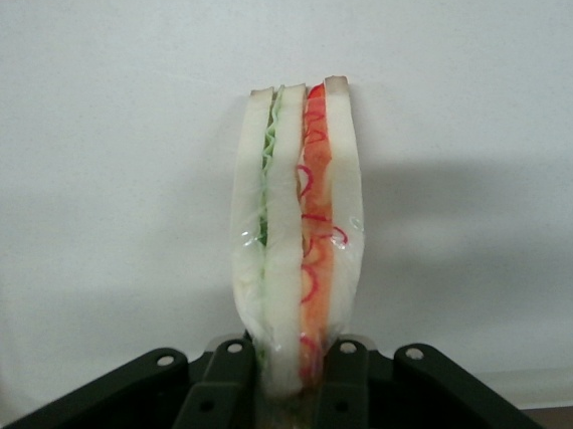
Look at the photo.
Before I pick it up, is the sandwich at pixel (x=297, y=238) wider than 10 cm?
Options: Yes | No

No

How far into the scene is the sandwich at pixel (x=297, y=238), counting from the camera?
Options: 7.3 cm | 4.1 cm | 13.1 cm

13.1 cm

